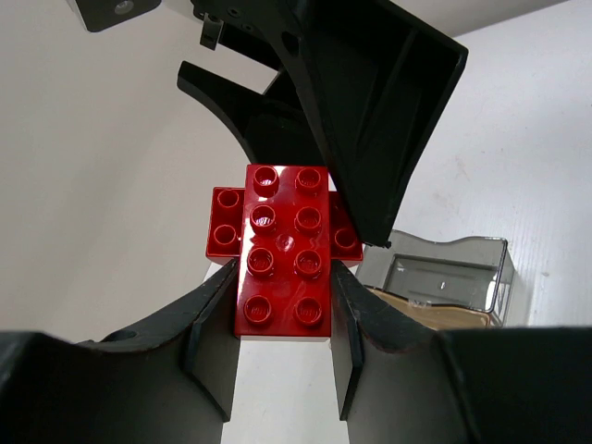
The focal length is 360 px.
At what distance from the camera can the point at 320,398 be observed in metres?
0.46

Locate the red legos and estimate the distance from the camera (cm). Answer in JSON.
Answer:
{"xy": [282, 251], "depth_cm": 12.6}

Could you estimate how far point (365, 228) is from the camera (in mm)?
138

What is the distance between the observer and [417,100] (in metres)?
0.14

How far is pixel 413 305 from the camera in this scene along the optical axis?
40.7 centimetres

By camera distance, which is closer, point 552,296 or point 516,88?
point 552,296

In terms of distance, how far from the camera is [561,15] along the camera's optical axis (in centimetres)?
54.5

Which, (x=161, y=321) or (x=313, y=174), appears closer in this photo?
(x=161, y=321)

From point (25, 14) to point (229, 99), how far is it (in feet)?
1.66

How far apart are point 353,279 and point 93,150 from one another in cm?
58.8

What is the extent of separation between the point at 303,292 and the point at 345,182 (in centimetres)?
4.4

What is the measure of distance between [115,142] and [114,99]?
2.82 inches

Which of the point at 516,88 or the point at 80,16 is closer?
the point at 80,16

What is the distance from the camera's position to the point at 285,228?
130 mm

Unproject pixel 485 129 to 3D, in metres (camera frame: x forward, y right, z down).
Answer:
(0.521, 0.270, -0.141)

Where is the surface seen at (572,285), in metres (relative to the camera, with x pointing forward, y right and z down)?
(0.364, 0.278, 0.059)

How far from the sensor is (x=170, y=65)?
66.9 centimetres

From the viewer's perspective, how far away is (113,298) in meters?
0.60
